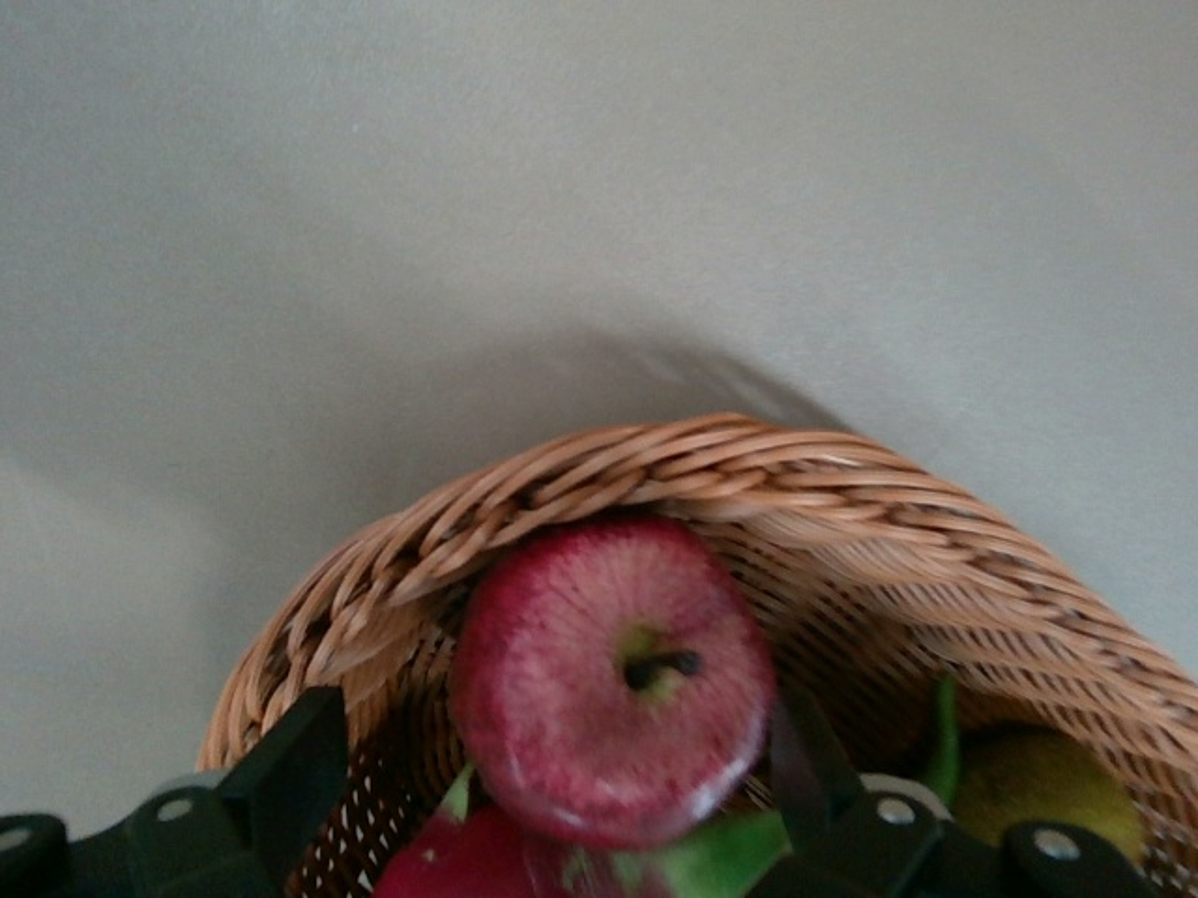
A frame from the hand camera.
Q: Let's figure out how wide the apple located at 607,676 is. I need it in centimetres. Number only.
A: 6.8
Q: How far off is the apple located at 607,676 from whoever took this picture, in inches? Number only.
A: 5.8
